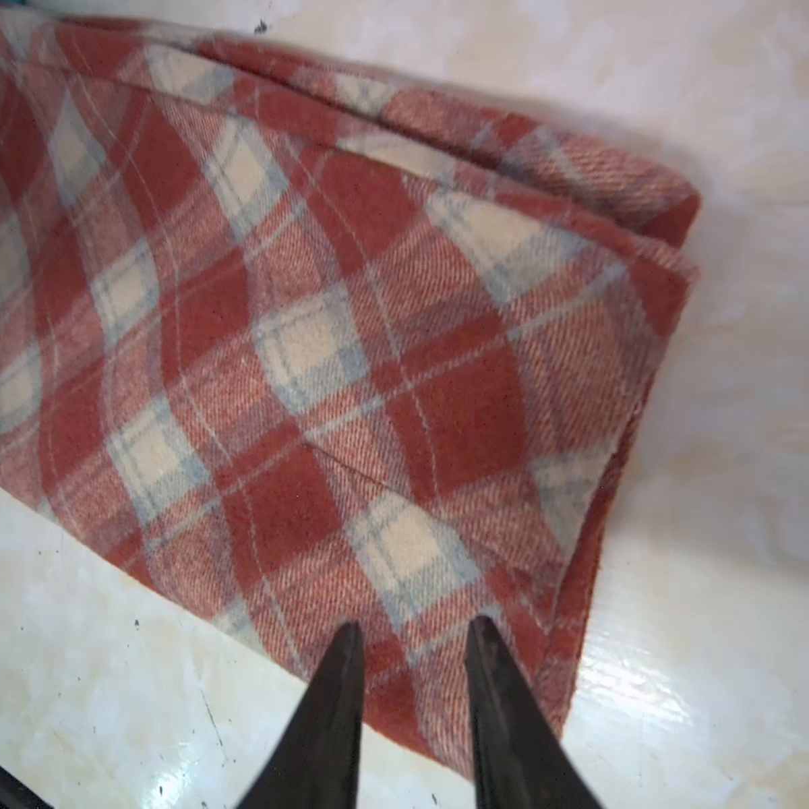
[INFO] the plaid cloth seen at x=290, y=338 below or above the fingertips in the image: Above.
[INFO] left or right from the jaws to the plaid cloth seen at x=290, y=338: Left.
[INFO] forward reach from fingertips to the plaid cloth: 107 mm.
